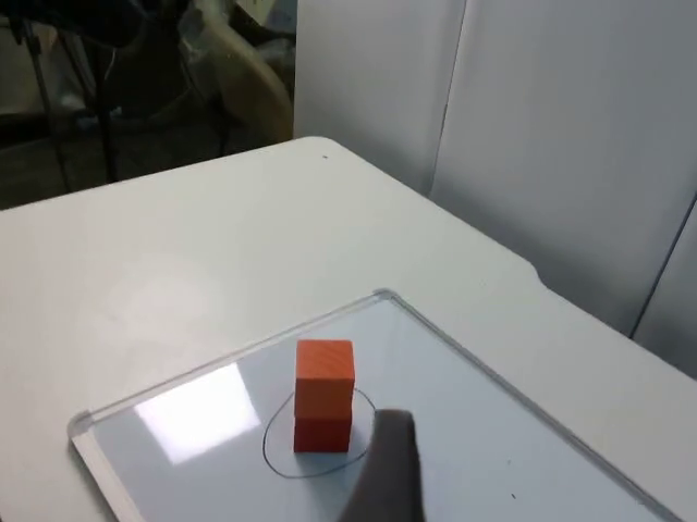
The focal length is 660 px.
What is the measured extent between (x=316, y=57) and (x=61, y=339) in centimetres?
76.1

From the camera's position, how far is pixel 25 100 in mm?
2254

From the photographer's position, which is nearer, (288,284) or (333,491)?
(333,491)

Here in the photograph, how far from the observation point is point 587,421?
684mm

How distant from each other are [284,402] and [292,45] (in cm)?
134.3

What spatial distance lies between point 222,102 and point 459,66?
1209mm

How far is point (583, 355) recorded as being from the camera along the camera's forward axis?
2.527 feet

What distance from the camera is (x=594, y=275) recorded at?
2.950 ft

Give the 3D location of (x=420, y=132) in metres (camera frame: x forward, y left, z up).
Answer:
(1.085, -0.119, 0.242)

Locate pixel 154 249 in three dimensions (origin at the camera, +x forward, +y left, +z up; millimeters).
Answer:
(850, 247, 39)

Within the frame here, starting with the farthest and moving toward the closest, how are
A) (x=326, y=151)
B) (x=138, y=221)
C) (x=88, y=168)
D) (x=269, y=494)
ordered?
(x=88, y=168), (x=326, y=151), (x=138, y=221), (x=269, y=494)

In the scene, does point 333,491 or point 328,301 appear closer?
point 333,491

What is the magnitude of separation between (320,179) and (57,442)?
0.590 m

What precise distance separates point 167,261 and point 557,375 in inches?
19.07

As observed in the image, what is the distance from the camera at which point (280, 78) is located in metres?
1.827

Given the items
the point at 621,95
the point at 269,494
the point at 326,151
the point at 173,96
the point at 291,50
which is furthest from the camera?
the point at 173,96

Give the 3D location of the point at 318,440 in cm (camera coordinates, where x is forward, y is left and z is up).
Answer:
(59.2, 2.6, -14.4)

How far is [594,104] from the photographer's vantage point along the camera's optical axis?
0.822 metres

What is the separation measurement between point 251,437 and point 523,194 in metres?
0.552

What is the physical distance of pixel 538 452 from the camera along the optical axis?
2.084 ft

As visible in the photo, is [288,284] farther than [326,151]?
No

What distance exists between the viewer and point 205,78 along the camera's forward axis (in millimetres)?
1987

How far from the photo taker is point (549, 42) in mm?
847
